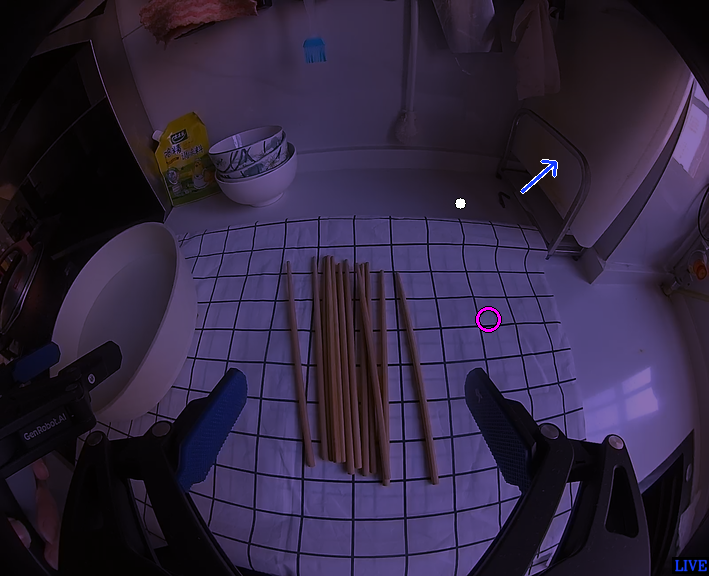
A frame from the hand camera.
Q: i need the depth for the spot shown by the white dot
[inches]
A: 15.9 inches
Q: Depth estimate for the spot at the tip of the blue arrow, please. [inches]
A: 10.8 inches
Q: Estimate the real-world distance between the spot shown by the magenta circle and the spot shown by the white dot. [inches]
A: 8.5 inches
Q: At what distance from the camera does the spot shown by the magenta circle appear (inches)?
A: 11.4 inches
